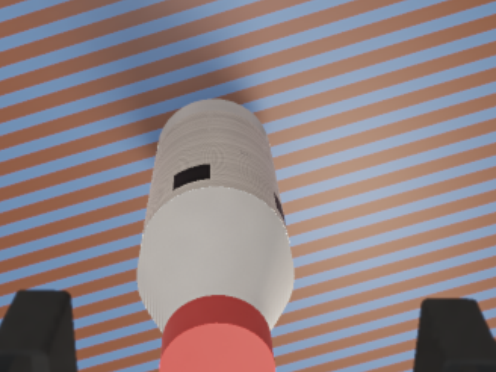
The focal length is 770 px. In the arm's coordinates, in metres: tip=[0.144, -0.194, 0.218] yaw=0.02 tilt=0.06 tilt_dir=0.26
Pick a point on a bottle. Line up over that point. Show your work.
Bottle: at (215, 259)
Going straight down, the gripper lands at: (222, 30)
Gap right in the image ≈ -0.004 m
Gap up in the image ≈ -0.036 m
Image right, in the arm's axes = (cos(yaw), sin(yaw)) = (cos(0.02), sin(0.02)) = (1.000, 0.020)
Image up, in the arm's axes = (-sin(yaw), cos(yaw)) = (-0.020, 1.000)
Move = gap right × image right + gap up × image up = -0.004 × (1.000, 0.020) + (-0.036) × (-0.020, 1.000) = (-0.003, -0.036) m
Goal = tip + move = (0.144, -0.194) + (-0.003, -0.036) = (0.141, -0.230) m
Distance to move = √((-0.003)² + (-0.036)²) = 0.036 m
Lined up before moving (within 0.02 m)? 0.036 ≥ 0.02, so no
